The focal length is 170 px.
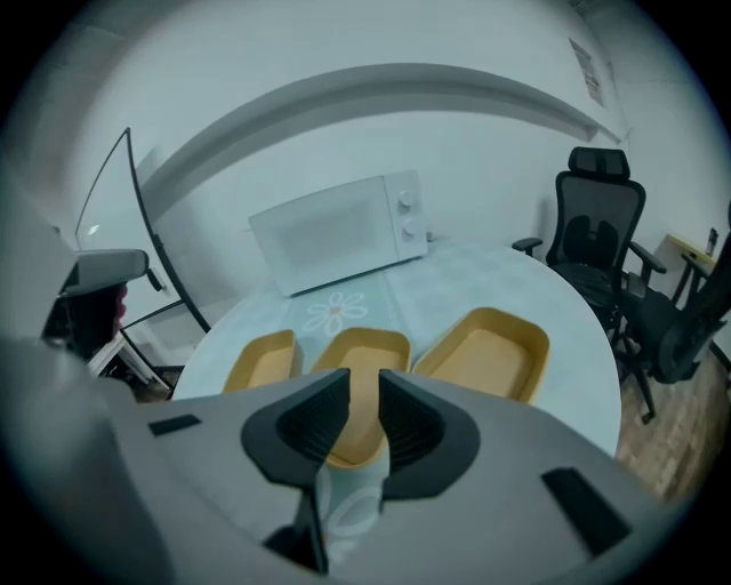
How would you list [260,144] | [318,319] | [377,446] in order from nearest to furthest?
[377,446] → [318,319] → [260,144]

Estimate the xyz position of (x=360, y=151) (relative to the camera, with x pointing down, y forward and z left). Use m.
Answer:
(-0.596, 0.642, 0.021)

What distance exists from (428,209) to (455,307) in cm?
65.8

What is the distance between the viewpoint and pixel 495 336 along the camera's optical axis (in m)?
0.209

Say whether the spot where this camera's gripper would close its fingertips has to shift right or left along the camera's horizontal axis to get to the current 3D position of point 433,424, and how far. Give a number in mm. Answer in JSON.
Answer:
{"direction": "right", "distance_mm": 34}

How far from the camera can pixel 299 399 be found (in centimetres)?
6.3

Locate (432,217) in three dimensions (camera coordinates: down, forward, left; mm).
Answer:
(-349, 799, -337)

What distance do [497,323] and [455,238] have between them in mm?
490

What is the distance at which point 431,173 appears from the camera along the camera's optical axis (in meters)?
0.698

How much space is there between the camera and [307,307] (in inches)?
16.68

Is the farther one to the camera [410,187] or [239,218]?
[239,218]

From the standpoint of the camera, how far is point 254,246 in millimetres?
799

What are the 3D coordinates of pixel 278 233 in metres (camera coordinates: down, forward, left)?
(-0.135, 0.398, 0.219)

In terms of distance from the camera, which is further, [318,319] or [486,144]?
[486,144]

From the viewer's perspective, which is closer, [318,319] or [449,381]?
[449,381]

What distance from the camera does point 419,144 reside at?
636 mm

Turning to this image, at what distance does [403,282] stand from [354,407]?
302 mm

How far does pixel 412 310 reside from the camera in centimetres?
32.1

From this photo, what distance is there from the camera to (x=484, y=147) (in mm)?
633

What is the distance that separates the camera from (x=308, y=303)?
44.4 cm

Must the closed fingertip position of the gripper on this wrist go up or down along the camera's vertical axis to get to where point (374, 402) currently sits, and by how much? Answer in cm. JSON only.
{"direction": "down", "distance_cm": 8.4}

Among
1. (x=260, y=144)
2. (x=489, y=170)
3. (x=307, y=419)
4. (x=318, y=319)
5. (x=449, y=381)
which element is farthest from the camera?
(x=489, y=170)

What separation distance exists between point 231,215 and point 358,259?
762 millimetres

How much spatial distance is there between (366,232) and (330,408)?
41.4 centimetres

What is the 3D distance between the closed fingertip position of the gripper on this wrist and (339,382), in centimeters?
1.5

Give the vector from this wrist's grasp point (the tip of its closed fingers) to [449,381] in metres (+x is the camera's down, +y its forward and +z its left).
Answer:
(0.061, 0.075, -0.109)

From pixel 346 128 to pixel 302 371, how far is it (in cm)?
89.2
